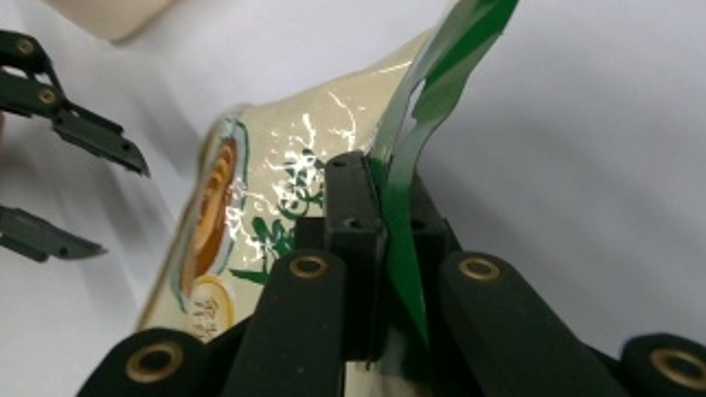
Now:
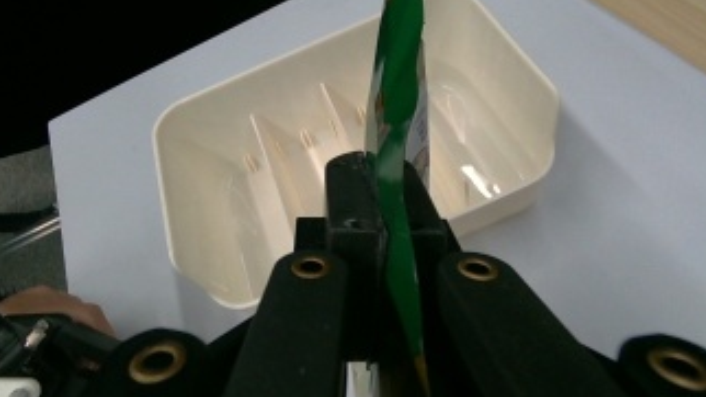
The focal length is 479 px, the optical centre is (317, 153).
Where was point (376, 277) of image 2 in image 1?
on the gripper
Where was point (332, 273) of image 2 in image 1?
on the gripper
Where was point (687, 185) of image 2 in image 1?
out of view
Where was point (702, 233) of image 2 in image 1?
out of view
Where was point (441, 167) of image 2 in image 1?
out of view
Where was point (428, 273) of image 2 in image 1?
on the gripper
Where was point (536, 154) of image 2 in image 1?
out of view
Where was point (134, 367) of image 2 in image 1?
on the gripper
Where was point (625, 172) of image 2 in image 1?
out of view
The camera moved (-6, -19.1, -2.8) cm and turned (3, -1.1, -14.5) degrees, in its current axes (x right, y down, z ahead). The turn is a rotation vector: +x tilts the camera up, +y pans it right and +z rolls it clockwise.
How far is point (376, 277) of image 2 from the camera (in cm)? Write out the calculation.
Match in image 1: it moves with the camera, so can't triangulate
Depth ≈ 8.1 cm
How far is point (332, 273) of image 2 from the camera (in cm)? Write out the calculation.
Match in image 1: it moves with the camera, so can't triangulate
Depth ≈ 7.1 cm
